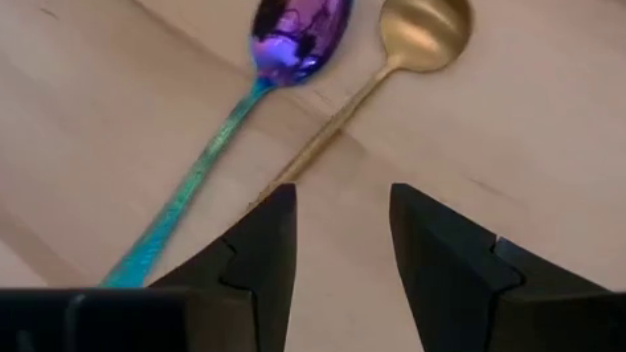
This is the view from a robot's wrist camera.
Query: In your own frame, how far and which ways do you need to move to touch the gold spoon at (385, 72), in centimetres?
Result: 2.3 centimeters right, 1.1 centimeters up, 9.0 centimeters forward.
Query: L/R offset to the purple spoon at (274, 72) from the tips, in centimetres?
Result: 2.6 centimeters left.
Query: From the fingertips, how far forward (along the gripper axis) is the purple spoon at (274, 72), in centimetres?
Result: Around 8.9 centimeters.
